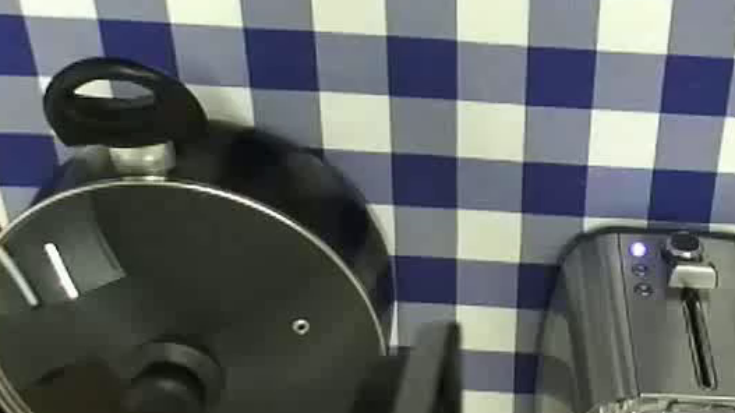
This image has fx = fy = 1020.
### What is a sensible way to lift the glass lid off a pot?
by the knob on top

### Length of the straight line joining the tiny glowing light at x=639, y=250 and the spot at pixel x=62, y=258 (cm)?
35.4 centimetres

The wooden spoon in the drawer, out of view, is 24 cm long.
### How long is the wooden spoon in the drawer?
The wooden spoon in the drawer is 24 cm long.

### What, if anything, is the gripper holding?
The gripper does not appear to be holding anything.

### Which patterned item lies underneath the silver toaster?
a checkered cloth

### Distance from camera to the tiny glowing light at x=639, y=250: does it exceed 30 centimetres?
Yes

